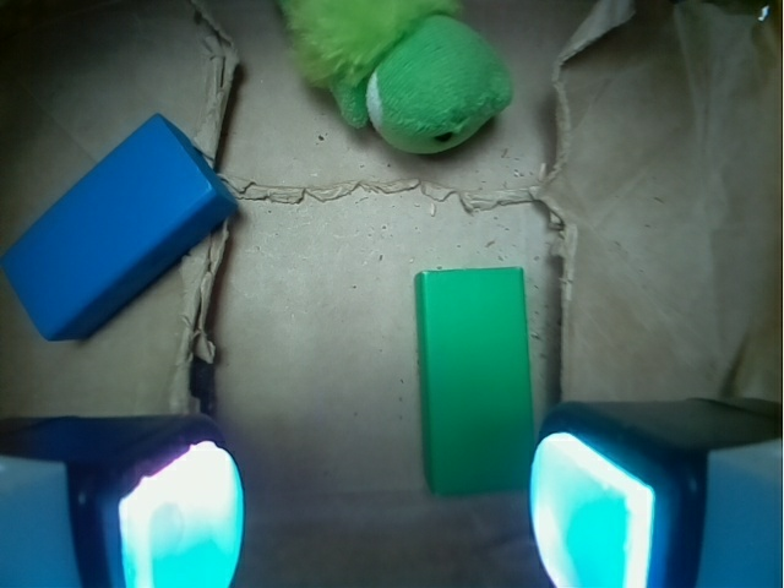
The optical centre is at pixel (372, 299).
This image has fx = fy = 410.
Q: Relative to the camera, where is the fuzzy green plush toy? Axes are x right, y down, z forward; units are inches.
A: (0.3, -2.3, 3.9)
